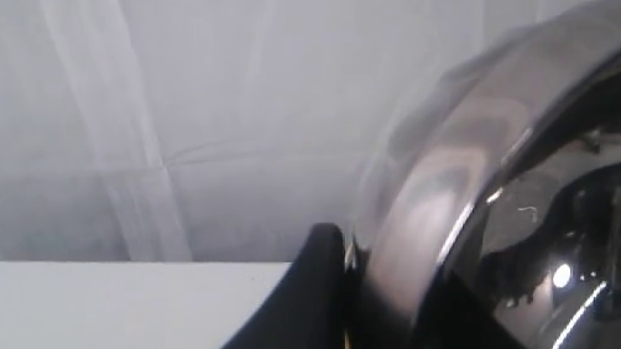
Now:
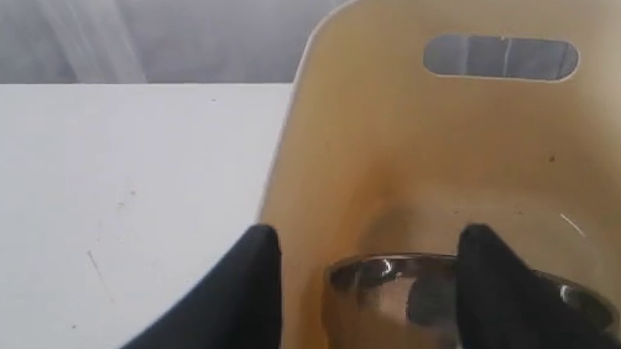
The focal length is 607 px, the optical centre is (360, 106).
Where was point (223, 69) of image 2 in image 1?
[260, 247]
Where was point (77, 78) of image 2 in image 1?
[129, 255]
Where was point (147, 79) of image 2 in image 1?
[192, 256]
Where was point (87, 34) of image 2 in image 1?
[144, 216]
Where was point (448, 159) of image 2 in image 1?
hidden
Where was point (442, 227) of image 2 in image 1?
out of view
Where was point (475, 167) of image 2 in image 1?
out of view
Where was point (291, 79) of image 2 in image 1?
hidden
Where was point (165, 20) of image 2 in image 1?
[213, 205]
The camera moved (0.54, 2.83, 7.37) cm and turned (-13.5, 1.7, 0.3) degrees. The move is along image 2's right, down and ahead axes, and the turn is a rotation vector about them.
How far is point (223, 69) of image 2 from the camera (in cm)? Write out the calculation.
Same point in image 1: (260, 247)
Lens distortion: small
With the camera's turn undone = (260, 247) rotated by (13.5, -1.7, -0.3) degrees = (245, 102)
Shift in y = 102 - 69 = 33 px
Pixels from centre = 102 - 106 = -4 px
Depth = (focal length · move down - pixels from centre · move ahead) / shift = (607 · 2.83 - (-4) · 7.37) / 33 = (1717.81 - (-29.48)) / 33 = 1747.29 / 33 = 52.9 cm
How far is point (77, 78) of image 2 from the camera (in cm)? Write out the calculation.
Same point in image 1: (129, 255)
Lens distortion: small
With the camera's turn undone = (129, 255) rotated by (13.5, -1.7, -0.3) degrees = (116, 111)
Shift in x = 116 - 77 = 39 px
Pixels from centre = 116 - 360 = -244 px
Depth = (focal length · move right - pixels from centre · move ahead) / shift = (607 · 0.54 - (-244) · 7.37) / 39 = (327.78 - (-1798.28)) / 39 = 2126.06 / 39 = 54.5 cm
